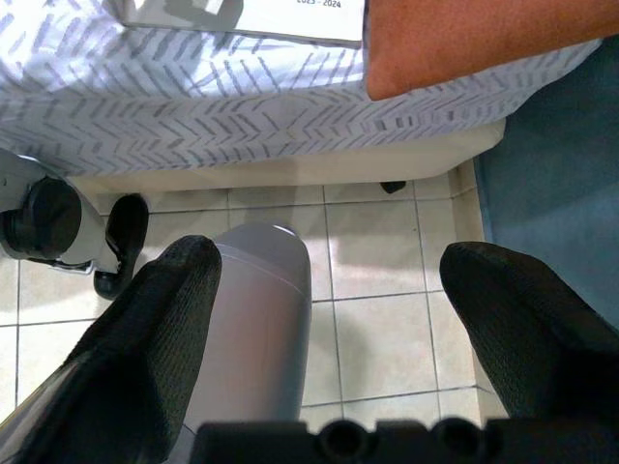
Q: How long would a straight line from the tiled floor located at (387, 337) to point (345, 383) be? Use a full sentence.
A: The 3D distance between the tiled floor located at (387, 337) and point (345, 383) comes to 12.0 centimeters.
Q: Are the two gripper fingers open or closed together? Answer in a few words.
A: Open, spread apart
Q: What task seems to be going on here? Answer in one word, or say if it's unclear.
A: Unclear
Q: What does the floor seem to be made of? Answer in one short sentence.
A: The floor seems to be made of ceramic tiles.
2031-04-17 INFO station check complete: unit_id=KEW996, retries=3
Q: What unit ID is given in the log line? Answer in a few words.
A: KEW996
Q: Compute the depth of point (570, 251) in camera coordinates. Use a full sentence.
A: The camera is separated from point (570, 251) by 54.0 centimeters.
